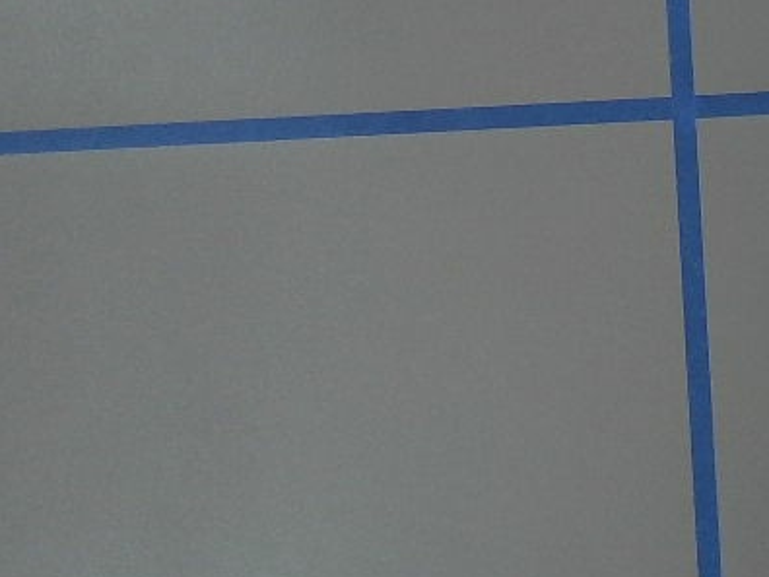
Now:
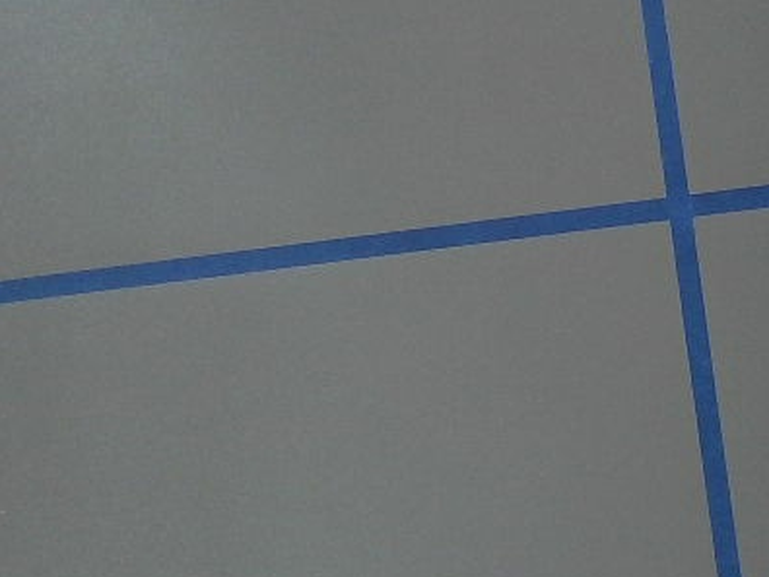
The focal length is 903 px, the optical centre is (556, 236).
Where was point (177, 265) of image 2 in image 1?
[171, 129]
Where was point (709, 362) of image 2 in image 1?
[701, 265]
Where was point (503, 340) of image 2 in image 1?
[496, 229]
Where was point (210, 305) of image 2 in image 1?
[202, 173]
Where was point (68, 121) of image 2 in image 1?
out of view
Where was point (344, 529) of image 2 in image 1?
[325, 404]
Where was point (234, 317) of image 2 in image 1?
[225, 186]
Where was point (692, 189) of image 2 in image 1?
[697, 90]
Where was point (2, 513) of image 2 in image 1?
out of view
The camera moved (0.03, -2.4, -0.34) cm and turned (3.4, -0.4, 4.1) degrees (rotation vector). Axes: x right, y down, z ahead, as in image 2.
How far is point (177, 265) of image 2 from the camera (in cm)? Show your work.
Same point in image 1: (171, 129)
Lens distortion: small
With the camera's turn undone = (171, 129) rotated by (-3.4, 0.4, -4.1) degrees = (175, 211)
Shift in y = 211 − 265 = -54 px
Pixels from centre = 211 − 236 = -25 px
Depth = (focal length × move down − pixels from centre × move ahead) ÷ shift = (903 × (-2.4) − (-25) × (-0.34)) ÷ (-54) = (-2167.2 − 8.5) ÷ (-54) = -2175.7 ÷ (-54) = 40.3 cm
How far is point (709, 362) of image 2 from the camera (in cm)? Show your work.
Same point in image 1: (701, 265)
Lens distortion: small
With the camera's turn undone = (701, 265) rotated by (-3.4, 0.4, -4.1) degrees = (712, 308)
Shift in y = 308 − 362 = -54 px
Pixels from centre = 308 − 236 = 72 px
Depth = (focal length × move down − pixels from centre × move ahead) ÷ shift = (903 × (-2.4) − 72 × (-0.34)) ÷ (-54) = (-2167.2 − (-24.48)) ÷ (-54) = -2142.72 ÷ (-54) = 39.7 cm
